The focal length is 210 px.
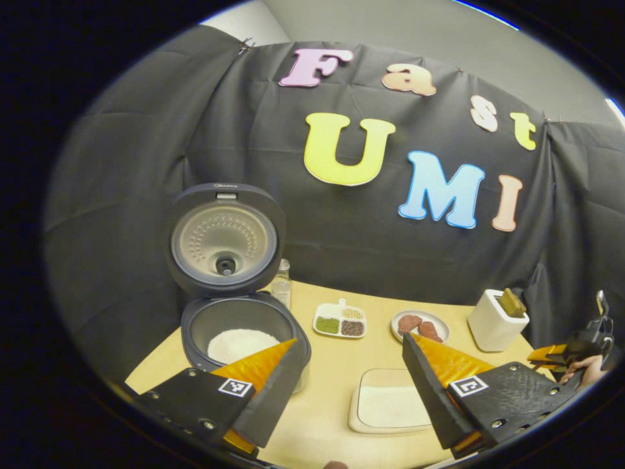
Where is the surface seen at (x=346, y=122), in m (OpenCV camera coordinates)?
(0.106, -0.495, 0.692)

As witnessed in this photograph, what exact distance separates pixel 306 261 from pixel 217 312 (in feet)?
1.63

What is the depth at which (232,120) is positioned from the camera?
2.391ft

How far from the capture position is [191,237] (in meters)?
0.34

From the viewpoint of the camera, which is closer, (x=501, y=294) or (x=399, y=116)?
(x=501, y=294)

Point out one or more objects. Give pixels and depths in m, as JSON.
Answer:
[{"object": "small bottle", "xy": [282, 286], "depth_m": 0.580}, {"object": "divided seasoning dish", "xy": [340, 323], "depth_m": 0.569}, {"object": "rice cooker", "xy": [242, 326], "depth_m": 0.428}]

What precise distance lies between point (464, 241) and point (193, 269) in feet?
3.22

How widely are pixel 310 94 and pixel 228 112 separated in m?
0.37

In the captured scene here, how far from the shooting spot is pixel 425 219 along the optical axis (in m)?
0.74

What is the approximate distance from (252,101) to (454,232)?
1092mm

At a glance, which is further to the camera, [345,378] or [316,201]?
[316,201]

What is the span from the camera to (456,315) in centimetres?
60.3

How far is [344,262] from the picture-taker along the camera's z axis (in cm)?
82.8

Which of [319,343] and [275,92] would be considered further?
[275,92]

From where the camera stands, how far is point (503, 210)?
26.23 inches

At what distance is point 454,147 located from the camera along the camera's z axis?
0.65m

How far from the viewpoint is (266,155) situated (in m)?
0.76

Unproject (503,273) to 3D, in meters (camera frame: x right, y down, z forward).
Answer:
(0.992, 0.233, 0.734)
